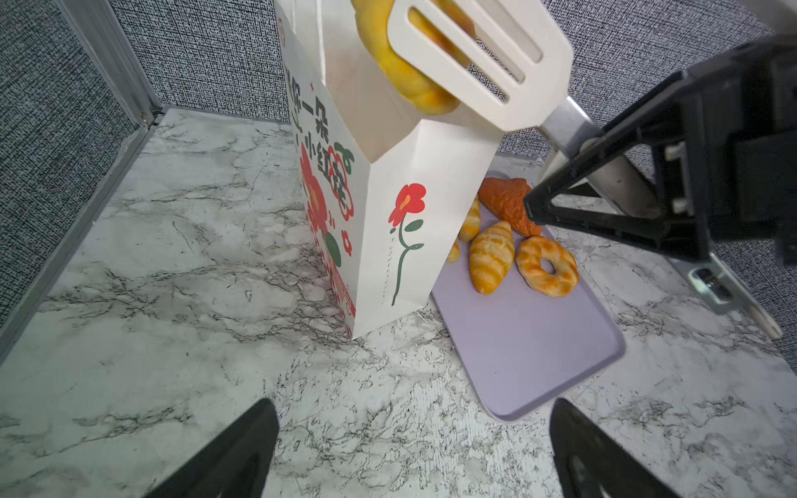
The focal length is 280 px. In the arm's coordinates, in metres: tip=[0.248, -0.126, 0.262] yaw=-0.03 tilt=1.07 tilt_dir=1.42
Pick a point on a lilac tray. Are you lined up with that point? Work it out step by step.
Lilac tray: at (532, 343)
Going straight down, the gripper lands at: (357, 444)
Gap right in the picture ≈ 0.241 m
Gap up in the picture ≈ 0.116 m
Picture right, in the arm's axes = (cos(yaw), sin(yaw)) = (cos(-0.03), sin(-0.03)) = (1.000, -0.030)
Picture up, in the arm's axes = (-sin(yaw), cos(yaw)) = (0.030, 1.000)
Move = gap right * picture right + gap up * picture up = 0.241 * (1.000, -0.030) + 0.116 * (0.030, 1.000) = (0.244, 0.109) m
New position = tip + move = (0.248, -0.126) + (0.244, 0.109) = (0.492, -0.017) m
Length of the move = sqrt(0.244^2 + 0.109^2) = 0.267 m
Lined up (within 0.02 m)? 0.267 >= 0.02, so no
